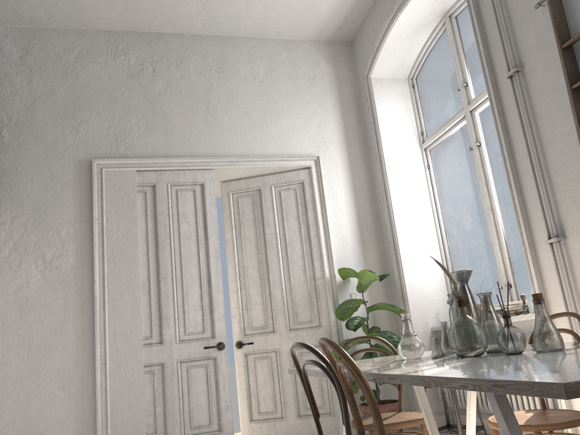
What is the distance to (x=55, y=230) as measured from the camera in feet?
15.7

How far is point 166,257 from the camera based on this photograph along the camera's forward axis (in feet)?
16.3

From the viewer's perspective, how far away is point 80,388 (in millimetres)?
4482

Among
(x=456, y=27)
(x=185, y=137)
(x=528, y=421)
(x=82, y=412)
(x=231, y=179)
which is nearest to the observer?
(x=528, y=421)

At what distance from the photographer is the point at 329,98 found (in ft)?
19.3

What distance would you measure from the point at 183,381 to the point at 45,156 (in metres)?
2.57

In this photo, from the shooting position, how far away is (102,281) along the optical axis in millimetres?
4758

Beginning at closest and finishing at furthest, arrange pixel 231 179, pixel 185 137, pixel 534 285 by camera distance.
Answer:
pixel 534 285
pixel 185 137
pixel 231 179

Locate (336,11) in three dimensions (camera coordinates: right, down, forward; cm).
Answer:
(51, -234, 557)

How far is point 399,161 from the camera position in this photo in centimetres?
545

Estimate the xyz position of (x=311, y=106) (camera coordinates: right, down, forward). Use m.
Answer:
(0.25, -1.33, 5.80)

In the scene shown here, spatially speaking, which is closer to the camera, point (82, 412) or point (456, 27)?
point (82, 412)

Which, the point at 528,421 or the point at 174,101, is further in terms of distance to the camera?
the point at 174,101

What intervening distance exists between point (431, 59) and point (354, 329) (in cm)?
295

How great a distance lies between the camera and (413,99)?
5676mm

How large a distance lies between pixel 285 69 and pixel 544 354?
4.77 metres

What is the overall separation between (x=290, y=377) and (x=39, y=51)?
425cm

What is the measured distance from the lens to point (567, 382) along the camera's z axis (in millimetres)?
927

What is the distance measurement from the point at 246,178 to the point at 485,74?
2865 millimetres

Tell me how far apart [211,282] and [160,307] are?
0.54 metres

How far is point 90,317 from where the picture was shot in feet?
15.3

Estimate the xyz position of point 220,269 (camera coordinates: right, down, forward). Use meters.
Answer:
(-0.70, 0.49, 5.08)

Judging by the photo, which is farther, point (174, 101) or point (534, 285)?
point (174, 101)
